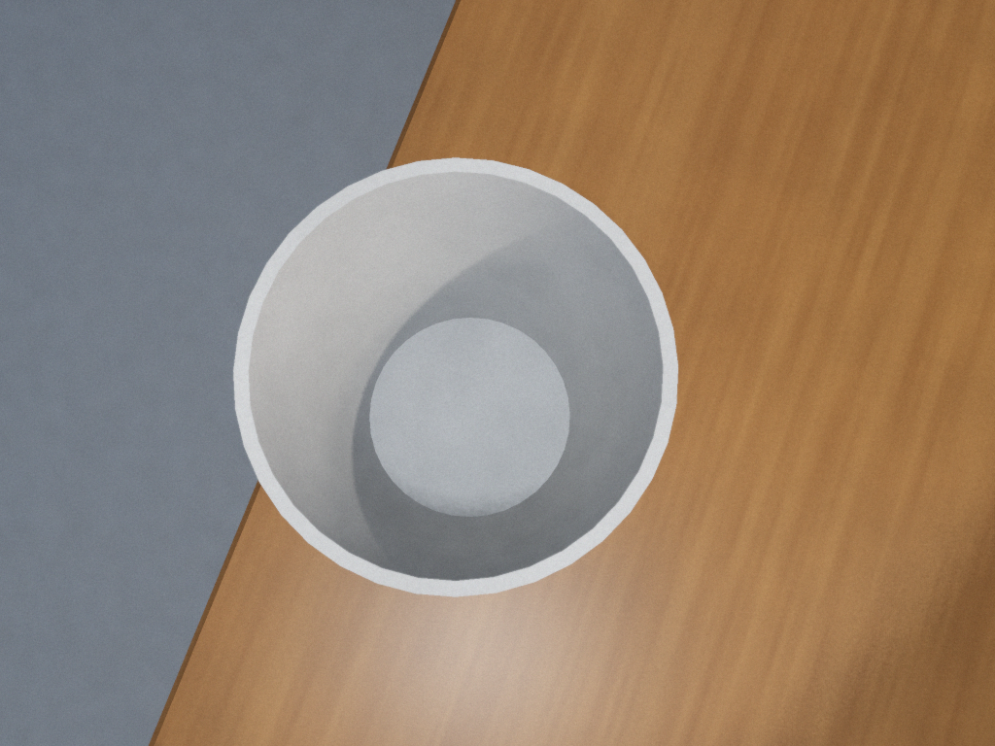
Compare the depth of pixel (567,394) and pixel (43,29); which is closer to the camera?

Pixel (567,394)

Looking at this photo, what's the depth of the cup at (456,377)?

27 centimetres

How far into the scene is pixel (669,245), counting from the camera?

28 centimetres

Farther one, pixel (480,468) or pixel (383,240)?

Pixel (480,468)

how far away is pixel (524,340) from the camera in this shot

27 centimetres

what depth is pixel (275,353) at

20 centimetres

What is the direct line distance between the cup at (456,377) and pixel (524,340)?

2 centimetres

Measure the straight-line distance from pixel (275,353) to pixel (669,245).

13 centimetres

